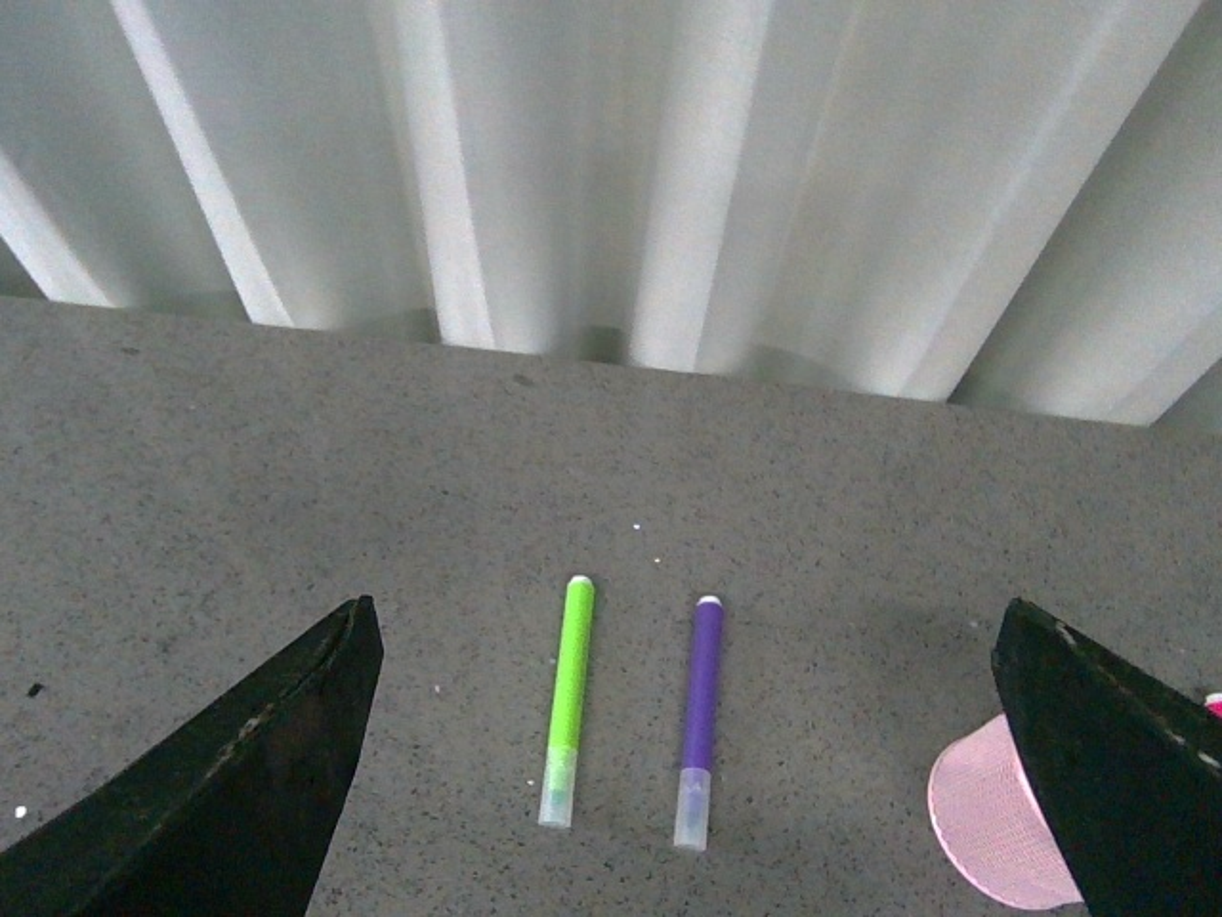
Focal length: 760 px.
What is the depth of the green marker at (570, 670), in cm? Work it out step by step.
Actual span ≈ 13.2 cm
Opposite edges: (554, 826), (580, 576)
Span in pixels = √((580 − 554)² + (826 − 576)²) = 251 px
Depth = focal length × actual span / span in pixels = 760 × 13.2 / 251 = 40.0 cm
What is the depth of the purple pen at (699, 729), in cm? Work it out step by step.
Actual span ≈ 13.1 cm
Opposite edges: (689, 848), (712, 597)
Span in pixels = √((712 − 689)² + (848 − 597)²) = 252 px
Depth = focal length × actual span / span in pixels = 760 × 13.1 / 252 = 39.5 cm
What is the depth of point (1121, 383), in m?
0.53
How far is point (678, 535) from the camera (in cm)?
47.4
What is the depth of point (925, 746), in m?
0.40
